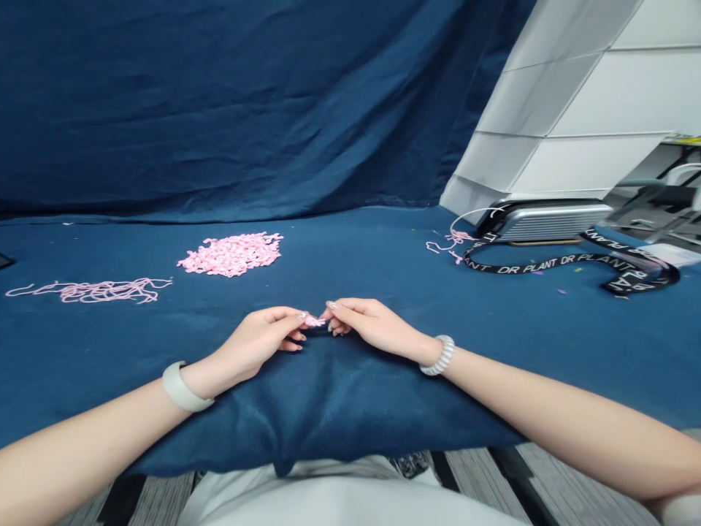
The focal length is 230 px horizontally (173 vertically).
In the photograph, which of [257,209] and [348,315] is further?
[257,209]

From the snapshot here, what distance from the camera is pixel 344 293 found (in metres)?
0.396

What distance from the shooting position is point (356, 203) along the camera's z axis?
28.13 inches

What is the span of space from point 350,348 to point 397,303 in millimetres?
133

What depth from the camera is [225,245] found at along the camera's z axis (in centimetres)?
46.0

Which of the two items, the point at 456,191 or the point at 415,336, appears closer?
the point at 415,336

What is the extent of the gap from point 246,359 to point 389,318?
15.9 centimetres

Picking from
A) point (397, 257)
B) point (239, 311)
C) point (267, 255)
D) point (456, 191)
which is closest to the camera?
point (239, 311)

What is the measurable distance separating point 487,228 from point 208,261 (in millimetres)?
590

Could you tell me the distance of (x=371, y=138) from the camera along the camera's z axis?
54.3cm

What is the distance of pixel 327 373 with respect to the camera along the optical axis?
0.859 feet

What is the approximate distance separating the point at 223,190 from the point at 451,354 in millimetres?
667

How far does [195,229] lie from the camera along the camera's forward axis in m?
0.563

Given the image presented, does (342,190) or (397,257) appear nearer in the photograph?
(397,257)

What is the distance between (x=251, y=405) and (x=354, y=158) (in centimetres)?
64.1

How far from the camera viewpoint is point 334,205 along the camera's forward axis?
2.213ft

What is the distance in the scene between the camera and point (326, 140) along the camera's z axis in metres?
0.534

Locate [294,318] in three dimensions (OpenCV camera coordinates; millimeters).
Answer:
(-65, 85, 259)

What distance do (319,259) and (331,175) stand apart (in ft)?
1.008

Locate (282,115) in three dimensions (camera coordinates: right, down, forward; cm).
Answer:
(-14.8, -42.8, 48.1)

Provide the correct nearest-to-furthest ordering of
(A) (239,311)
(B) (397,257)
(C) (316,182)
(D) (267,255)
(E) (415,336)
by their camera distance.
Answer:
(E) (415,336)
(A) (239,311)
(D) (267,255)
(B) (397,257)
(C) (316,182)

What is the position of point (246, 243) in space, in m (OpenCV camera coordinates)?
(-0.226, -0.057, 0.474)

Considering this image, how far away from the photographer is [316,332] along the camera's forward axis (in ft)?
1.035
